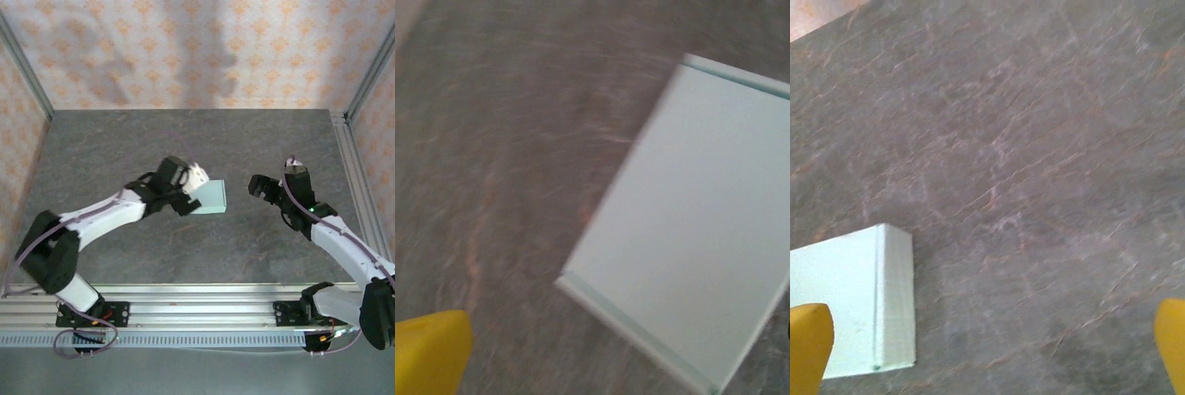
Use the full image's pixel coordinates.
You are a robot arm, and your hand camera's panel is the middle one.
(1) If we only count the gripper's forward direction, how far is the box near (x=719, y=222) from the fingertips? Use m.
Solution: Roughly 0.074 metres
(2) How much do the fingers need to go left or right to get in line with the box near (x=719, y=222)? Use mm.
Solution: Right: 45 millimetres
